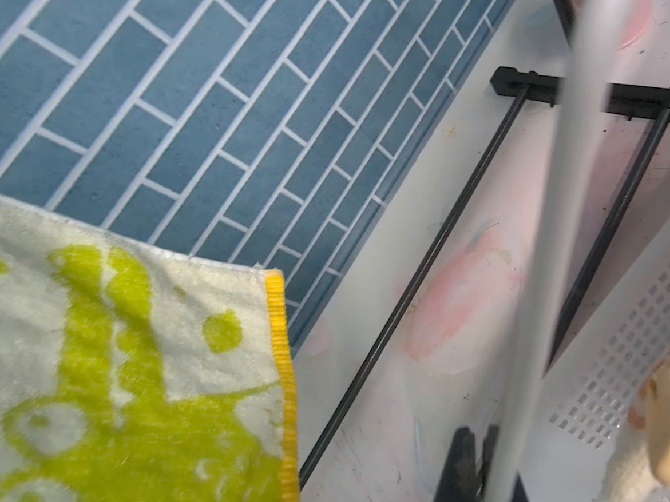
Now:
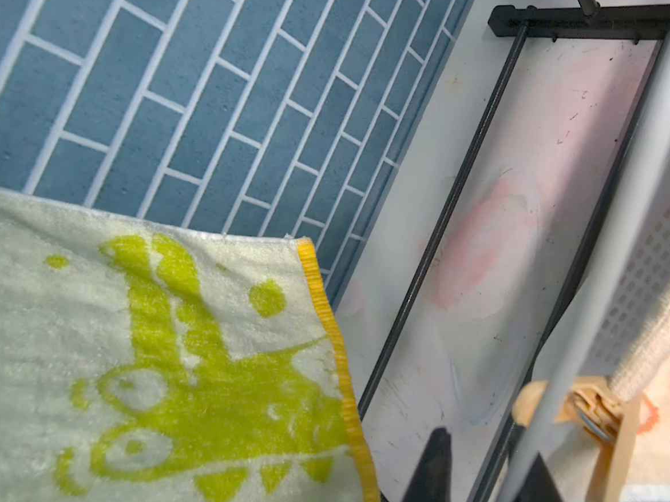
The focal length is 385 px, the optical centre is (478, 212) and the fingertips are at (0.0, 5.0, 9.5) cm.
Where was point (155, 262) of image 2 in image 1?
[107, 278]
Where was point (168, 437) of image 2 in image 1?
[73, 492]
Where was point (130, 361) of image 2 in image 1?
[51, 392]
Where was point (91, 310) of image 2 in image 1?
[20, 327]
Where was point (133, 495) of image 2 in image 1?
out of view
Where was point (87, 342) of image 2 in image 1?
[5, 366]
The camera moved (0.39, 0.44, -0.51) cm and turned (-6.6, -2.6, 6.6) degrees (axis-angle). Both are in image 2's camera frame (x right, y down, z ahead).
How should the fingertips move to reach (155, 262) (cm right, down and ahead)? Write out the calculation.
Same point in image 1: (107, 278)
Lens distortion: small
Without the rotation = (107, 278) rotated by (6.6, 2.6, -6.6) degrees = (152, 270)
Shift in y = 270 - 262 = 8 px, too small to triangulate
Estimated depth ≈ 24.0 cm
Right of the camera ≈ -20.1 cm
Down from the camera ≈ 2.8 cm
Offset = (right, down, depth) - fingertips = (-20.1, 2.8, 24.0) - (0.0, 5.0, 9.5) = (-20.1, -2.2, 14.5) cm
Between the fingers? no
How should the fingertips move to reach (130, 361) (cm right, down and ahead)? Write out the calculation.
Same point in image 1: (51, 392)
Lens distortion: small, but non-square pixels can throw off triangulation
Estimated depth ≈ 20.7 cm
Right of the camera ≈ -18.7 cm
Down from the camera ≈ 7.4 cm
Offset = (right, down, depth) - fingertips = (-18.7, 7.4, 20.7) - (0.0, 5.0, 9.5) = (-18.7, 2.4, 11.2) cm
Between the fingers? no
